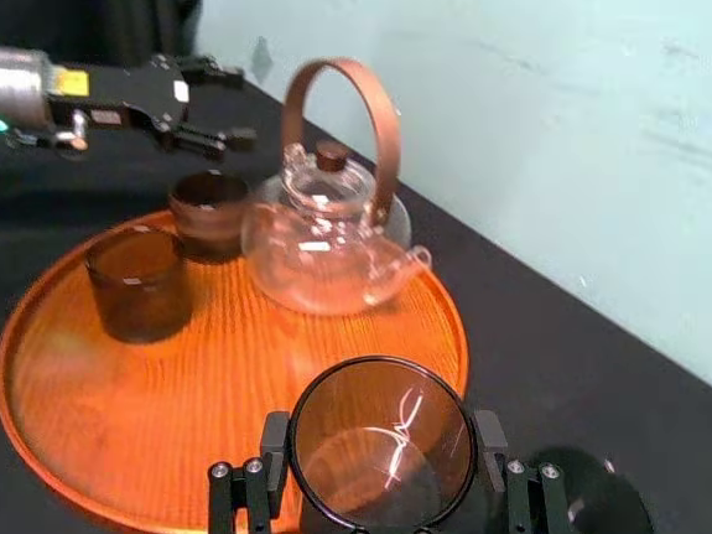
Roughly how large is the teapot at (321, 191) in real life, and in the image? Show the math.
True span ≈ 18.5 cm
Opposite edges: (294, 78), (351, 312)
Span in the image = sqrt((351 - 294)^2 + (312 - 78)^2) = 241 px
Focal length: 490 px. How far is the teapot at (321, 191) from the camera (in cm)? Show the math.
Depth = focal length * true span / span in the image = 490 * 18.5 / 241 = 37.6 cm
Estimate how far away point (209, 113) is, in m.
0.726
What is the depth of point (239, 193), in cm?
45.4
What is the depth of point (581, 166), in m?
0.437
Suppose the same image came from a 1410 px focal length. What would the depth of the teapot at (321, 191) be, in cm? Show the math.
Depth = focal length * true span / span in the image = 1410 * 18.5 / 241 = 108.2 cm
